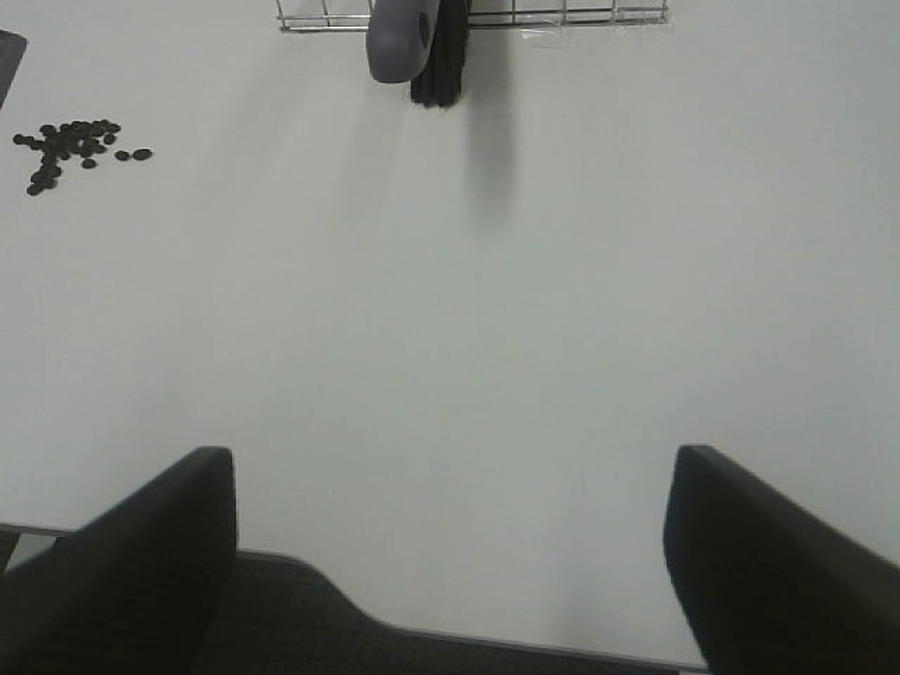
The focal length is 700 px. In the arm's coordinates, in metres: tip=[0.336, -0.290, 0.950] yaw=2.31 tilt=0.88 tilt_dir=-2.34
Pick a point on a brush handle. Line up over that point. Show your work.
Brush handle: at (401, 27)
Spot straight below the gripper: (472, 630)
Offset right in the picture ≈ -0.026 m
Offset up in the picture ≈ 0.251 m
Picture right, in the arm's axes = (cos(yaw), sin(yaw)) = (cos(2.31), sin(2.31)) = (-0.674, 0.739)
Picture up, in the arm's axes = (-sin(yaw), cos(yaw)) = (-0.739, -0.674)
Move = offset right × picture right + offset up × picture up = -0.026 × (-0.674, 0.739) + 0.251 × (-0.739, -0.674) = (-0.168, -0.188) m
Target = tip + move = (0.336, -0.290) + (-0.168, -0.188) = (0.168, -0.478) m
Distance to move = √((-0.168)² + (-0.188)²) = 0.252 m
Lined up already (within 0.02 m)? 0.252 ≥ 0.02, so no
